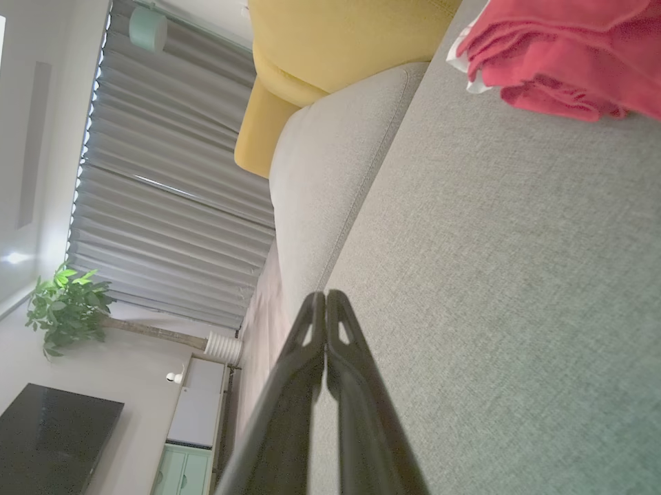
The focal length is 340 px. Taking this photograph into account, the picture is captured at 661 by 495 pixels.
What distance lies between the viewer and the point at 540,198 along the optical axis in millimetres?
169

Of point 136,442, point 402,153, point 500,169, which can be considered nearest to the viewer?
point 500,169

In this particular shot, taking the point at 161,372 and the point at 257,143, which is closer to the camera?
the point at 257,143

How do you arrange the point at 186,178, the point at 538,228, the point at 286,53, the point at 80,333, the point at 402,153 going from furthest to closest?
1. the point at 186,178
2. the point at 80,333
3. the point at 286,53
4. the point at 402,153
5. the point at 538,228

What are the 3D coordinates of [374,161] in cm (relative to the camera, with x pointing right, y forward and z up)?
(7.1, 56.9, 14.0)

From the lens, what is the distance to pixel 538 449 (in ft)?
0.418

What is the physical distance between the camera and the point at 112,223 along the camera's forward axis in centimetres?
359.4

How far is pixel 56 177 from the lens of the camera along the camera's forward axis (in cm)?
330.5

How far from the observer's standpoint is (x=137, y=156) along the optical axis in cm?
343.6

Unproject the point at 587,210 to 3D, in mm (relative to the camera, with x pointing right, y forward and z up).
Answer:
(109, 146, 16)

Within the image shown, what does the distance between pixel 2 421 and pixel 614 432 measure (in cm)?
315.8

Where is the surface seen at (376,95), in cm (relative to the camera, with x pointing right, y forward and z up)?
(8.0, 61.1, 26.4)

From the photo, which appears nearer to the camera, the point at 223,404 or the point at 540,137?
the point at 540,137

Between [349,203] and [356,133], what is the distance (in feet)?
0.433

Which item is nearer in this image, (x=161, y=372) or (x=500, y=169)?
(x=500, y=169)

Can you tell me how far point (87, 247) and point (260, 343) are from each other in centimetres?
241.8

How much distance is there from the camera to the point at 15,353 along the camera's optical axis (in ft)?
8.582

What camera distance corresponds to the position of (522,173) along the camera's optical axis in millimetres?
185

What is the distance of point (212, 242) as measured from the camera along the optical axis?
3.830 metres

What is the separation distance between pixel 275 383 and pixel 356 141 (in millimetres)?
584

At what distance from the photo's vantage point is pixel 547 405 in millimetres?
131

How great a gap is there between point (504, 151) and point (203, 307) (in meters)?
4.251

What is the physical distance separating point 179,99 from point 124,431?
117.55 inches
